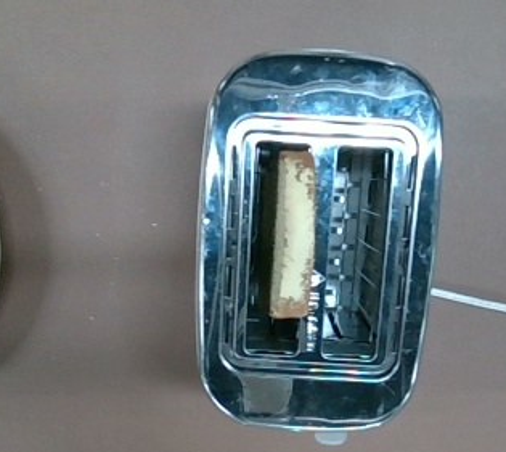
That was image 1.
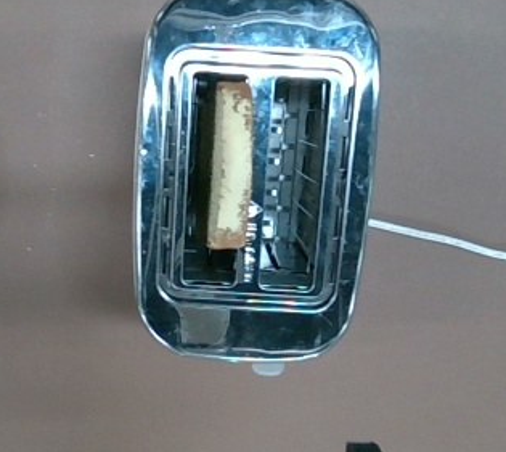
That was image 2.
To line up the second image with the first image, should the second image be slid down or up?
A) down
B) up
A) down

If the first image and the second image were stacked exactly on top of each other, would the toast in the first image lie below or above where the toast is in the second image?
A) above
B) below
B) below

